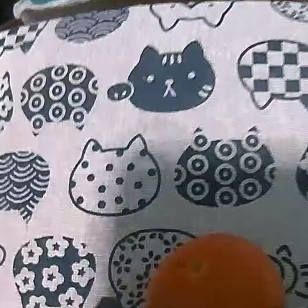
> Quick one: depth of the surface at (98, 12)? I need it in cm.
Approximately 18cm.
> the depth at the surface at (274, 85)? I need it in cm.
Approximately 15cm.
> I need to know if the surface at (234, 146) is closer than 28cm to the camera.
Yep.
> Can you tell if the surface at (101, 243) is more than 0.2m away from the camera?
Nope.
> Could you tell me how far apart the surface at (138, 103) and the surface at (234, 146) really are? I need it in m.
Approximately 0.05m.
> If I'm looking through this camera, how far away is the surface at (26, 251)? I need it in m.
Approximately 0.15m.
